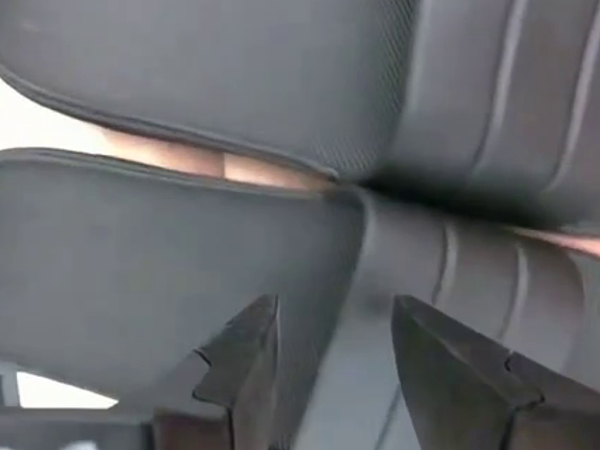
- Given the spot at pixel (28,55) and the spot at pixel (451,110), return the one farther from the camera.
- The spot at pixel (28,55).
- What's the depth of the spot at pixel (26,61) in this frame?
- Approx. 0.14 meters.
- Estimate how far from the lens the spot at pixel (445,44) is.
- Approx. 0.11 meters.
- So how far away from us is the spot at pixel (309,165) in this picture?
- Approx. 0.15 meters.
